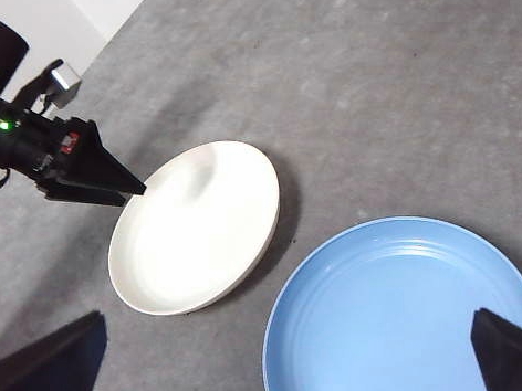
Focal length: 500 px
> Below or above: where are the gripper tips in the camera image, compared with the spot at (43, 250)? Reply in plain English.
The gripper tips appear below the spot at (43, 250) in the camera image.
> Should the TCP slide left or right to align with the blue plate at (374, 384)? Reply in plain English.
I'm going with right.
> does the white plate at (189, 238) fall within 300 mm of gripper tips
Nope.
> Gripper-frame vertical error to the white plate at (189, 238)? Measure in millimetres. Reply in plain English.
Shift 147 mm down.
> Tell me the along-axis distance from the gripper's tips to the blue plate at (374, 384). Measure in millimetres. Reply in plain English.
Approximately 184 mm.
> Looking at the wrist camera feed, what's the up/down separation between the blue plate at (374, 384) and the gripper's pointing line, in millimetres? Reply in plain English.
Target offset 178 mm down.
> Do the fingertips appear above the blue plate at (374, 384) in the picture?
Yep.
